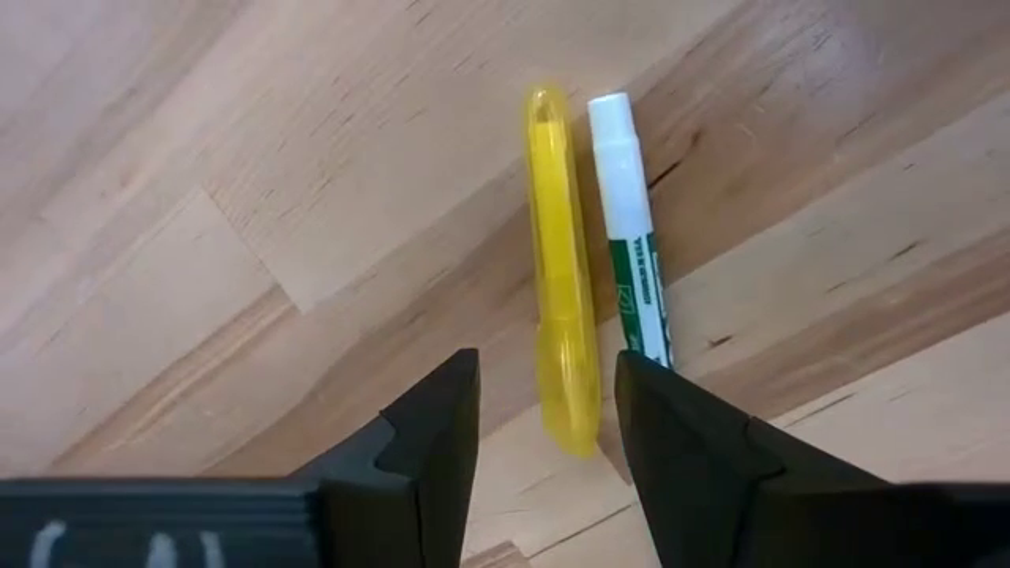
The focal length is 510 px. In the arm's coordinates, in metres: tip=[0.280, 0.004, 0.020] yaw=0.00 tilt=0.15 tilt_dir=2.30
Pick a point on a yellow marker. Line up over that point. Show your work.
Yellow marker: at (564, 284)
Going straight down, the gripper lands at: (557, 357)
Offset right in the picture ≈ 0.002 m
Offset up in the picture ≈ 0.018 m
Picture right, in the arm's axes = (cos(yaw), sin(yaw)) = (cos(0.00), sin(0.00)) = (1.000, 0.000)
Picture up, in the arm's axes = (-sin(yaw), cos(yaw)) = (0.000, 1.000)
Move = offset right × picture right + offset up × picture up = 0.002 × (1.000, 0.000) + 0.018 × (0.000, 1.000) = (0.002, 0.018) m
Target = tip + move = (0.280, 0.004) + (0.002, 0.018) = (0.282, 0.022) m
Length of the move = √(0.002² + 0.018²) = 0.018 m
Lined up before moving (within 0.02 m)? 0.018 < 0.02, so yes
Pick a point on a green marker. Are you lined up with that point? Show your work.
Green marker: at (632, 254)
Going straight down, the gripper lands at: (557, 357)
Offset right in the picture ≈ 0.016 m
Offset up in the picture ≈ 0.025 m
Picture right, in the arm's axes = (cos(yaw), sin(yaw)) = (cos(0.00), sin(0.00)) = (1.000, 0.000)
Picture up, in the arm's axes = (-sin(yaw), cos(yaw)) = (0.000, 1.000)
Move = offset right × picture right + offset up × picture up = 0.016 × (1.000, 0.000) + 0.025 × (0.000, 1.000) = (0.016, 0.025) m
Target = tip + move = (0.280, 0.004) + (0.016, 0.025) = (0.296, 0.029) m
Length of the move = √(0.016² + 0.025²) = 0.030 m
Lined up (within 0.02 m)? 0.030 ≥ 0.02, so no
